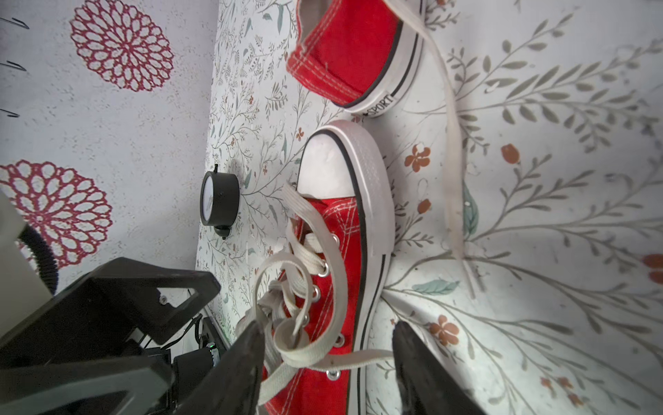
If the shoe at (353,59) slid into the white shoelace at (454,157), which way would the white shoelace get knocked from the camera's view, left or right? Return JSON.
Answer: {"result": "right"}
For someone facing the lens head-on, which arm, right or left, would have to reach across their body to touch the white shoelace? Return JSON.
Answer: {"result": "right"}
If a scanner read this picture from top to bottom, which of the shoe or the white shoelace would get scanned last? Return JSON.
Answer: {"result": "the white shoelace"}
